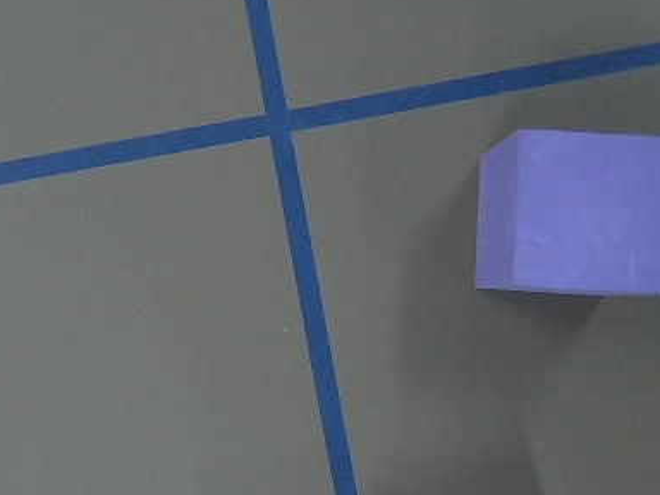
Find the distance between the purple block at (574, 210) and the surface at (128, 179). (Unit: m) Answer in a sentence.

Measured point to point, the purple block at (574, 210) and the surface at (128, 179) are 0.191 m apart.

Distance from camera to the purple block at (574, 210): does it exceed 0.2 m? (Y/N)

Y

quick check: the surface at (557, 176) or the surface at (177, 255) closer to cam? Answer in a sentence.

Looking at the surface at (557, 176) and the surface at (177, 255), what sits nearer the lens is the surface at (557, 176).

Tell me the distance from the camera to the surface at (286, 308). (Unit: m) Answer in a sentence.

In camera coordinates, the surface at (286, 308) has a depth of 0.360 m.

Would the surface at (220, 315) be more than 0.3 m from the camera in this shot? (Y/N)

Y

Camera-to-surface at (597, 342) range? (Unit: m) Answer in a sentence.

Looking through the camera, the surface at (597, 342) is about 0.369 m away.

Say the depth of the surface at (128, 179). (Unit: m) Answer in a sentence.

The camera's distance to the surface at (128, 179) comes out to 0.358 m.

